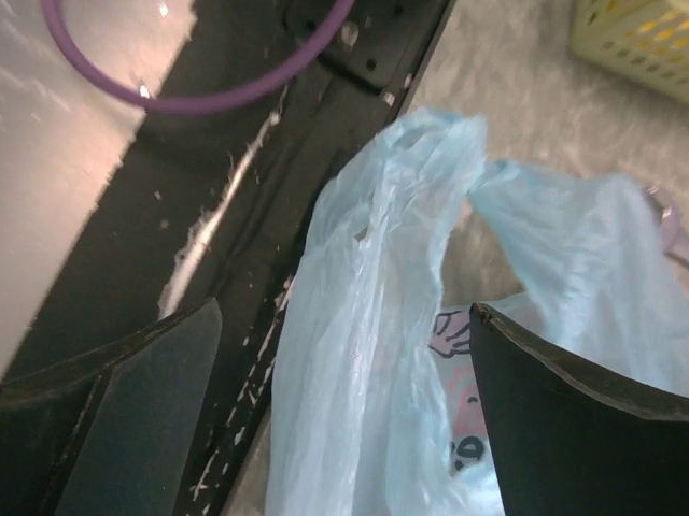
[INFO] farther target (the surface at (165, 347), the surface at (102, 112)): The surface at (102, 112).
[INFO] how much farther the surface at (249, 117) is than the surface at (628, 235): 6.3 cm.
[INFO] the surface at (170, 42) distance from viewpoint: 24.4 cm.
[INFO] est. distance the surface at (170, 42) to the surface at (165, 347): 19.4 cm.
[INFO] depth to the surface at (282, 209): 26.2 cm.
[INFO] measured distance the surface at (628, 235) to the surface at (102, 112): 25.1 cm.
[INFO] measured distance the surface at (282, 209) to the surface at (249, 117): 5.3 cm.
